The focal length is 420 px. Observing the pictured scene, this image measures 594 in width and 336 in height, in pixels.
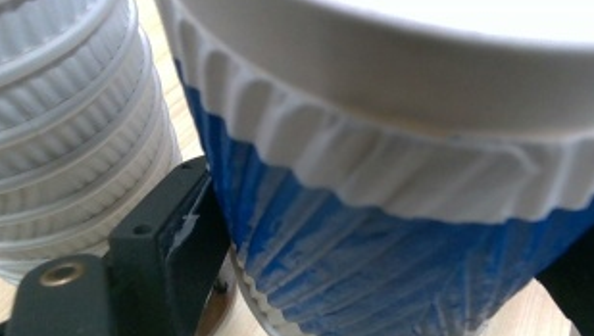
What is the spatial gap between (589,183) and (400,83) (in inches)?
1.10

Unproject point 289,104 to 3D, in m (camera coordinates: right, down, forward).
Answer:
(-0.001, -0.007, 0.047)

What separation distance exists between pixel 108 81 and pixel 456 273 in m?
0.099

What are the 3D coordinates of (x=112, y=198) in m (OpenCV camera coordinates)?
(-0.058, 0.010, 0.136)

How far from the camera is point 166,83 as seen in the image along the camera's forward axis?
38.1 centimetres

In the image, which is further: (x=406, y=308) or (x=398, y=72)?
(x=406, y=308)

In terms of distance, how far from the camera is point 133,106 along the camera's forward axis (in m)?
0.129

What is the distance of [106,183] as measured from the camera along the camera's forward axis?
0.427 feet

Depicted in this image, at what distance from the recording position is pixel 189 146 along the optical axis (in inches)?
13.56

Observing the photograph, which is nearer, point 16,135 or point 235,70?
point 235,70

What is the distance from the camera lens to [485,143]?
44 mm

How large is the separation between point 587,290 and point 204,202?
73 millimetres

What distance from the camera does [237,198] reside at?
68mm

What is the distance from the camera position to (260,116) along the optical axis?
0.164 feet

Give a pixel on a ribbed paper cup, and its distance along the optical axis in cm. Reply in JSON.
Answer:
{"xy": [385, 239], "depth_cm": 5.7}

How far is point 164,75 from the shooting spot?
0.386 meters

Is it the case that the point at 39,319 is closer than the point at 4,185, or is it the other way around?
the point at 39,319

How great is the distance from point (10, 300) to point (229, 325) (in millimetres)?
134
